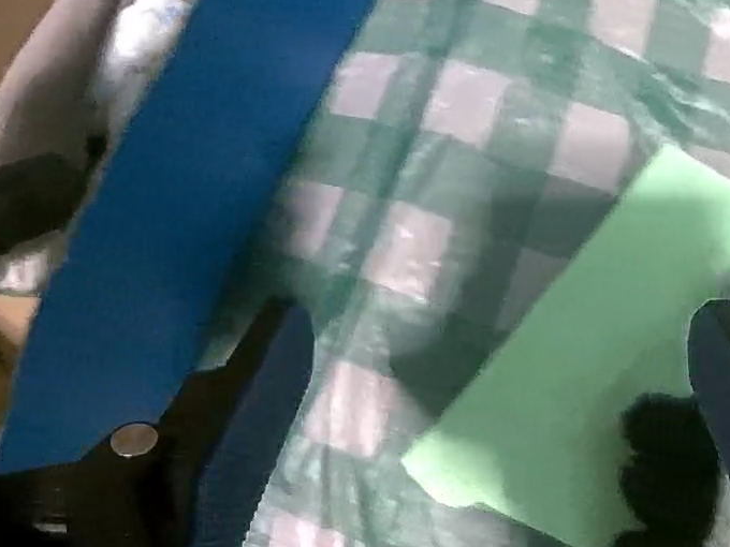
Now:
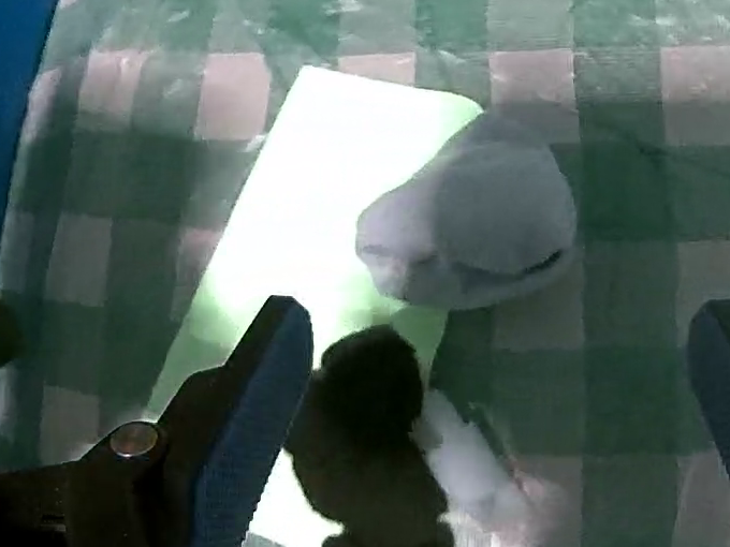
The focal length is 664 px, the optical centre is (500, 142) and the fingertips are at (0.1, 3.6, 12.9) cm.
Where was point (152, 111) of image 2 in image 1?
[512, 135]
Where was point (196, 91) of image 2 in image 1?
[558, 132]
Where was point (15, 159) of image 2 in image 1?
[310, 124]
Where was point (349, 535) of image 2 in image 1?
[645, 533]
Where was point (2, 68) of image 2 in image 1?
[320, 31]
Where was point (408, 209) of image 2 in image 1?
out of view
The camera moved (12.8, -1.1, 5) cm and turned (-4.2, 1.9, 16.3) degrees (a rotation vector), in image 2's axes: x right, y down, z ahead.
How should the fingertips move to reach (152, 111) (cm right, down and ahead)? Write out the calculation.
In image 1: (512, 135)
Lens distortion: too large to triangulate
Estimated depth ≈ 23.7 cm
Right of the camera ≈ -13.7 cm
Down from the camera ≈ -1.3 cm
From the fingertips = (right, down, depth) − fingertips = (-13.7, -1.3, 23.7) − (0.1, 3.6, 12.9) = (-13.8, -4.9, 10.8) cm
Would closing now pinch that exact spot? no
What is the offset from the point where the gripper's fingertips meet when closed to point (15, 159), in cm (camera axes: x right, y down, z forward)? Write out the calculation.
In image 1: (310, 124)
Lens distortion: too large to triangulate
Estimated depth ≈ 25.5 cm
Right of the camera ≈ -23.1 cm
Down from the camera ≈ 0.8 cm
From the fingertips = (right, down, depth) − fingertips = (-23.1, 0.8, 25.5) − (0.1, 3.6, 12.9) = (-23.2, -2.8, 12.6) cm
Would closing now pinch that exact spot? no
